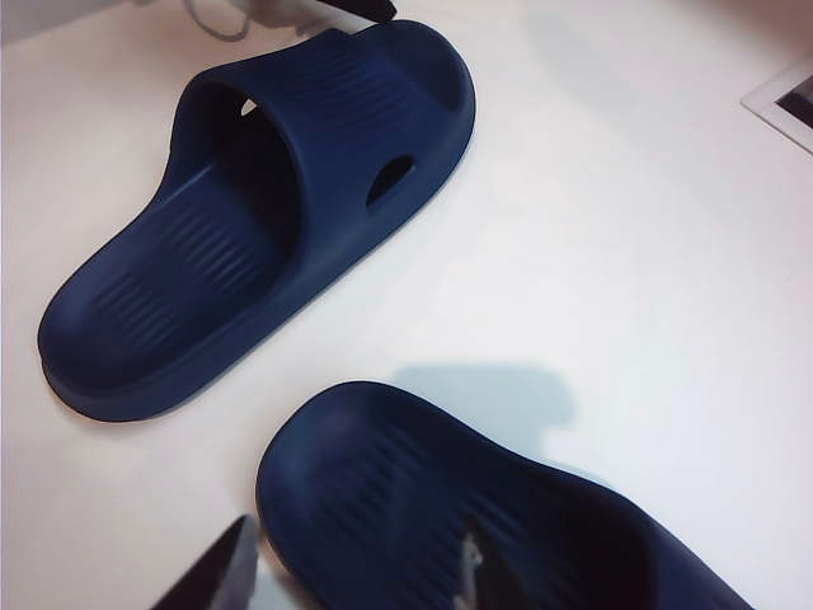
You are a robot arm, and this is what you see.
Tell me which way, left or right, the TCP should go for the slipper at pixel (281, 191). To reach the slipper at pixel (281, 191), the hand has to go left.
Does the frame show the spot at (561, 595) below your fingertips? Yes.
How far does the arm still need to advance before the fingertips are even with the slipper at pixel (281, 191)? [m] Along the tool axis, the slipper at pixel (281, 191) sits beyond the tool tip by 0.236m.
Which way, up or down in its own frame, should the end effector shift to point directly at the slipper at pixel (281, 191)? In gripper coordinates, the vertical direction toward the slipper at pixel (281, 191) is down.
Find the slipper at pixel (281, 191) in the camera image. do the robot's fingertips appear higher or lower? The robot's fingertips are lower in the camera image.
